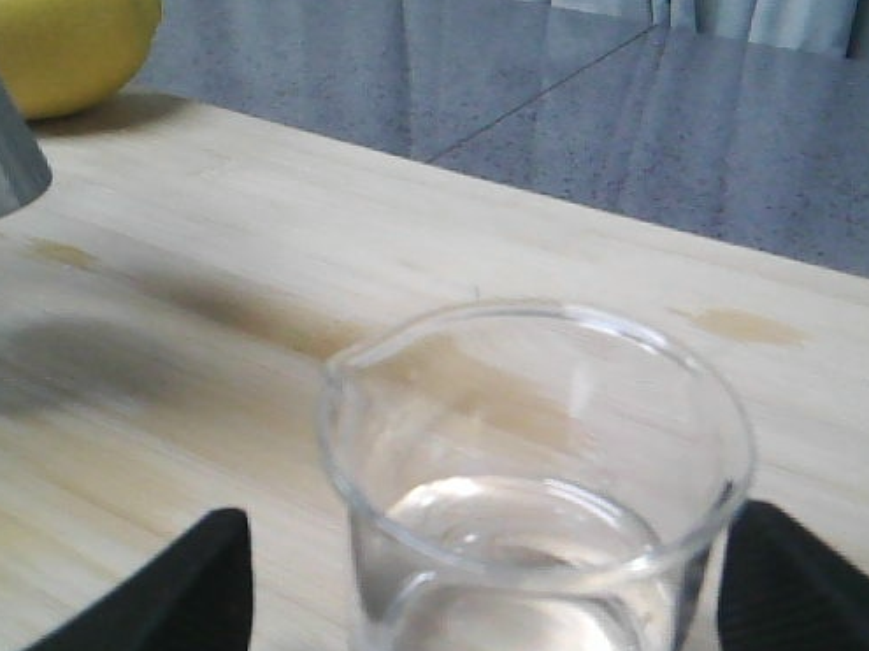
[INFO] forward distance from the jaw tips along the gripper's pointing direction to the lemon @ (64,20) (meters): 0.212
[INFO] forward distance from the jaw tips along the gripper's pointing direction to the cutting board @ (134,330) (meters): 0.100
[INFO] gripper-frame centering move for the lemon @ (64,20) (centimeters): 14.4 left; 6.6 up
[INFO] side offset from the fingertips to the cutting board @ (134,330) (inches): 3.5 left
